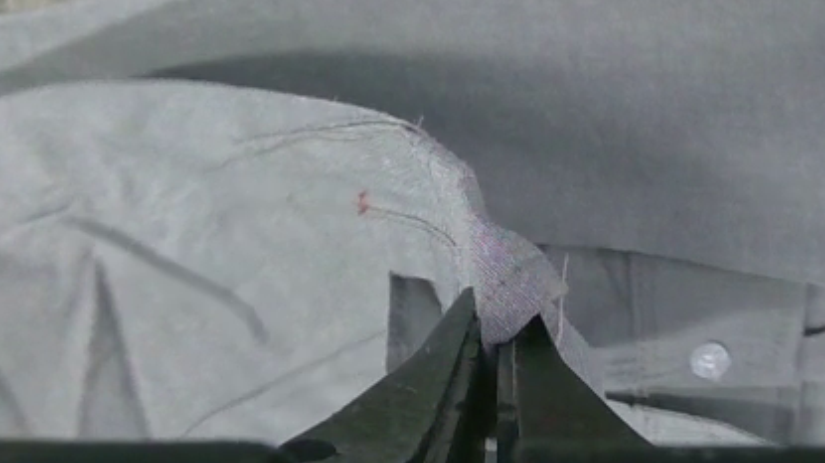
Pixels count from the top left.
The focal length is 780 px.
On screen, is the cloth @ x=798, y=136 positioned down or up compared with the white button @ x=710, y=362?
A: down
B: up
B: up
Hey, can you tell whether the white button @ x=710, y=362 is left or right of the gripper in this picture?
A: right
B: left
A: right
Alignment check: must the cloth @ x=798, y=136 move left or right in the picture to be in line with the fixed gripper?
A: left
B: right
A: left
Is advancing the gripper 50 millimeters too little to take its fingertips up to the cloth @ x=798, y=136?
A: No
B: Yes
B: Yes
